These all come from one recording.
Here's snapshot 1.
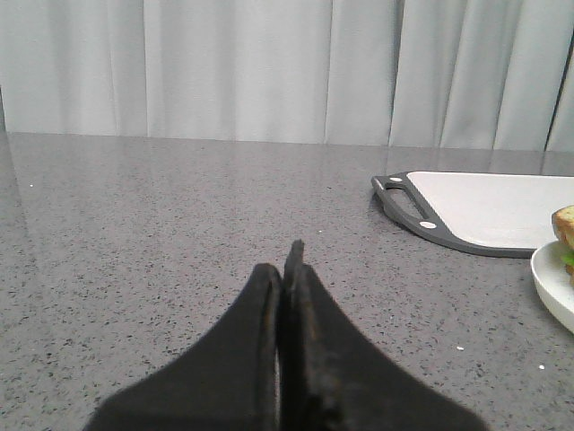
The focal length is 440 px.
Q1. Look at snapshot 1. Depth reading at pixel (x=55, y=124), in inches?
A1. 30.4

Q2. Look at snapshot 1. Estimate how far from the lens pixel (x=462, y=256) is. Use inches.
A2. 15.0

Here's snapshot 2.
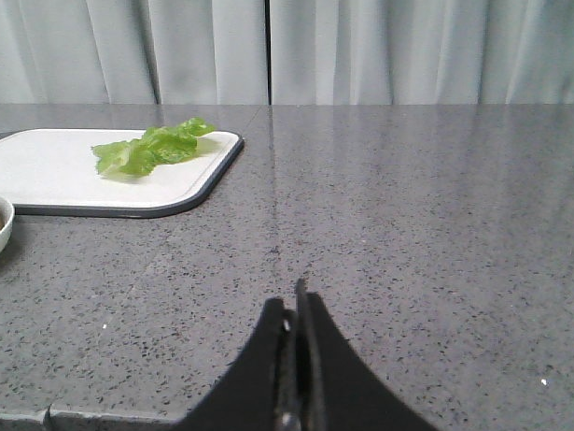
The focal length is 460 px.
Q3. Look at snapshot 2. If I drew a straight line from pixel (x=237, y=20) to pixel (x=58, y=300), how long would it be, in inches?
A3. 22.3

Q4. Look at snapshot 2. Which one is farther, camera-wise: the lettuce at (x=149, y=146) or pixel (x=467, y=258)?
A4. lettuce at (x=149, y=146)

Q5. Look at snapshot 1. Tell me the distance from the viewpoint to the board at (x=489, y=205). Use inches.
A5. 19.3

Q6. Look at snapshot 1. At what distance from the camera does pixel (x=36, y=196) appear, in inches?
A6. 19.2

